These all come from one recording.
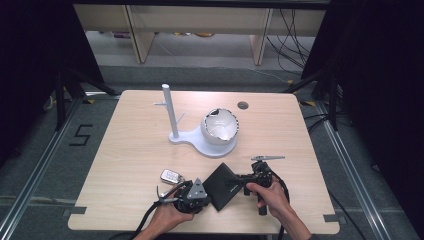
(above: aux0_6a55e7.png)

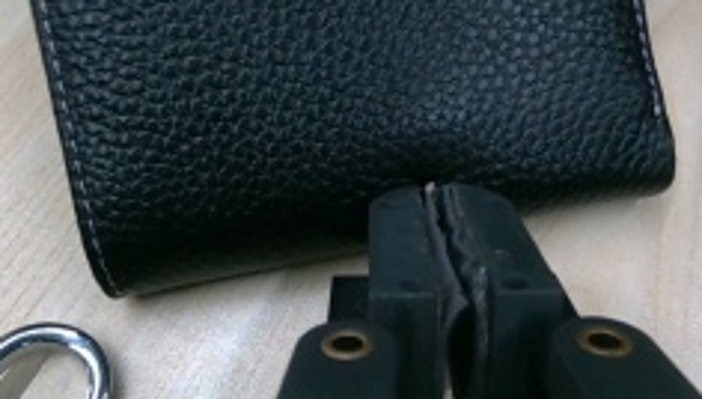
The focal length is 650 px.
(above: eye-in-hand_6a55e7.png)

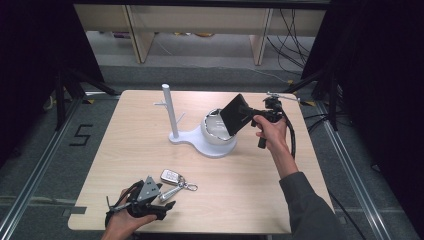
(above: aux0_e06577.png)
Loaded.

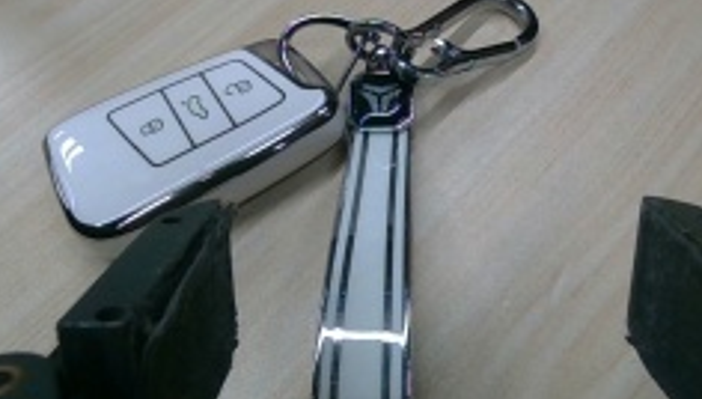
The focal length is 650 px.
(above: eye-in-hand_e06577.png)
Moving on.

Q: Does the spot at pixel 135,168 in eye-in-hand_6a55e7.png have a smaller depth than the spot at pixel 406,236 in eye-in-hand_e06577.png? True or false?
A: True
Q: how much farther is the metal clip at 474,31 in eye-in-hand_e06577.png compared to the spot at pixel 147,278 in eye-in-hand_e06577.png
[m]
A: 0.098 m
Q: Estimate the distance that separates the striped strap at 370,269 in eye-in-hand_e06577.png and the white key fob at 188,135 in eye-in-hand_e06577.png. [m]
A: 0.053 m
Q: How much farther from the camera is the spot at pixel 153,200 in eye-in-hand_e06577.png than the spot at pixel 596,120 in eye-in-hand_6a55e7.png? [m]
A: 0.031 m
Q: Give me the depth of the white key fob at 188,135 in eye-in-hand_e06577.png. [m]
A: 0.146 m
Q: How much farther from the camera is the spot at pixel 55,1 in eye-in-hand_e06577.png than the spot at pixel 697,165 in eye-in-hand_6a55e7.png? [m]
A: 0.079 m
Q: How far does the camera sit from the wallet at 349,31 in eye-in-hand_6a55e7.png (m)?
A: 0.107 m
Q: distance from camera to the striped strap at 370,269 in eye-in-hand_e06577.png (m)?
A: 0.123 m
